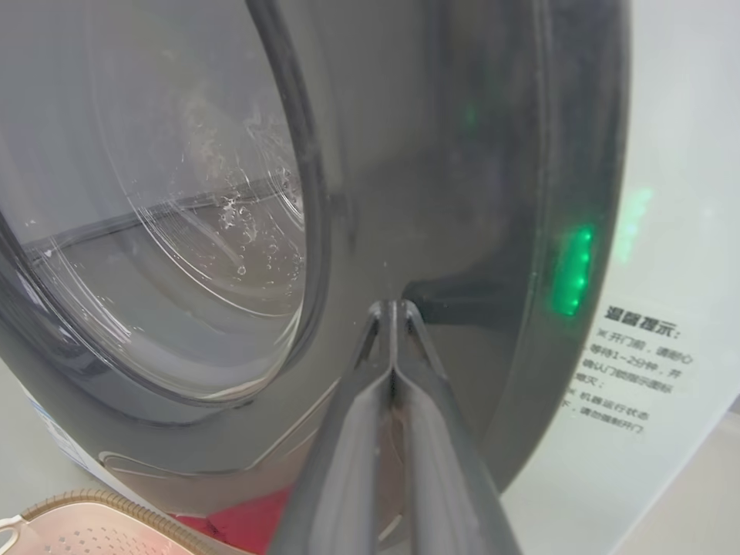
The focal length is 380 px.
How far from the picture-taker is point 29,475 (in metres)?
0.47

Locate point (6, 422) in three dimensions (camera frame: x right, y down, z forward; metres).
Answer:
(-0.546, 0.217, 0.541)

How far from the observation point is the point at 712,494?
0.51 m

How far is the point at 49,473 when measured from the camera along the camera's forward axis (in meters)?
0.48

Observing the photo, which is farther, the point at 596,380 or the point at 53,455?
the point at 53,455

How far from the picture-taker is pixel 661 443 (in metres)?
0.12

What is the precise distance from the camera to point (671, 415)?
0.382 feet

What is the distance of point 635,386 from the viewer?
4.61 inches

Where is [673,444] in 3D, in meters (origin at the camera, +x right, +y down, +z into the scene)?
(0.103, 0.056, 0.120)

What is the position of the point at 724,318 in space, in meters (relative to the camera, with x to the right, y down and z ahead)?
(0.099, 0.011, 0.100)

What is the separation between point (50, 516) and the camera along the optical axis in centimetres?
31.8

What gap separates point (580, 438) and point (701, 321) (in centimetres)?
5.8

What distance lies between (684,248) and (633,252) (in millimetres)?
12

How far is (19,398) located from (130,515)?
439mm

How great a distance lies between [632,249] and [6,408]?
0.82 metres

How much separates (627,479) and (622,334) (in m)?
0.07

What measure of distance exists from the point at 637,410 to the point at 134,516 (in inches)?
15.54

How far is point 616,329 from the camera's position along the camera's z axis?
112mm

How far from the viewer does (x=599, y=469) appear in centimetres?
13.6
